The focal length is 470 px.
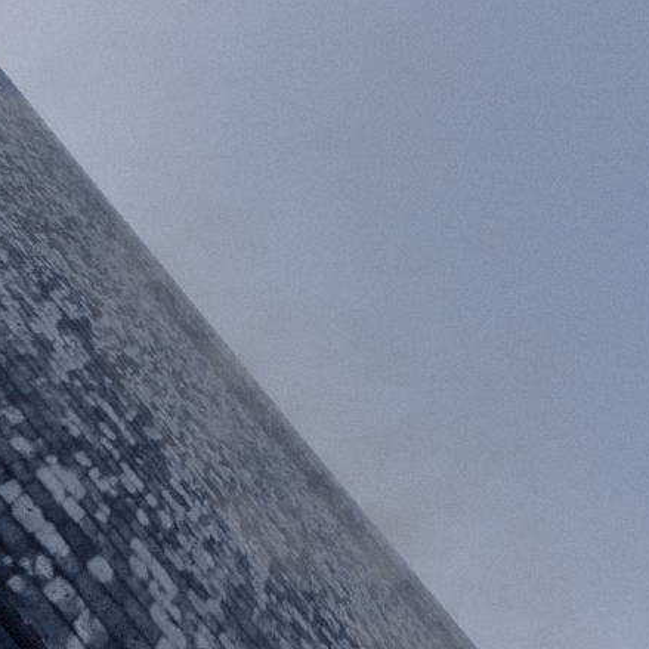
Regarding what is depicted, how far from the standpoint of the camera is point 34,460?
5.65m

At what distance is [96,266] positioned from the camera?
1034 centimetres

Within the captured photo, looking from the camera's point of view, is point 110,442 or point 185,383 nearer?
point 110,442

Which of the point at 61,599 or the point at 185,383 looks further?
the point at 185,383

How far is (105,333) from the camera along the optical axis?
29.1ft

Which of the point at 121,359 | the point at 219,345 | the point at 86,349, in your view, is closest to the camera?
the point at 86,349

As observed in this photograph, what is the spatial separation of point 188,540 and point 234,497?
1.93 m

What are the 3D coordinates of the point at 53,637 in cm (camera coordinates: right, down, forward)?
(-273, 313, 450)

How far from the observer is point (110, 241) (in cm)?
1187

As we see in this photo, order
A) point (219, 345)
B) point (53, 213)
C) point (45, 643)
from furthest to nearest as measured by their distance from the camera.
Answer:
point (219, 345) → point (53, 213) → point (45, 643)

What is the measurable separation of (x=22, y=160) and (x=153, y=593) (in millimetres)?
10052

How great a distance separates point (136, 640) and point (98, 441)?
2.73m

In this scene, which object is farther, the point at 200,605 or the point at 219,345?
the point at 219,345

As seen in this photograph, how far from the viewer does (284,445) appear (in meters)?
12.7

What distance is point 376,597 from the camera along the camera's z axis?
1115 cm

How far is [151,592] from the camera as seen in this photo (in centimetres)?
584

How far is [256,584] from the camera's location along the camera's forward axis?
7.79m

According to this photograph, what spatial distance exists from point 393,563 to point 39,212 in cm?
1255

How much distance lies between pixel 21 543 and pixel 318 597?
19.8ft

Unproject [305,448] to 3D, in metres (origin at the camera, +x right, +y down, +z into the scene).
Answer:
(-0.62, 3.49, 13.25)

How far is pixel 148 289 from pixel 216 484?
5694 mm

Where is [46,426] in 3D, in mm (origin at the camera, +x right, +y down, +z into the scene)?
(-3799, 1381, 6131)

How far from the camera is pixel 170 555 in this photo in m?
6.55
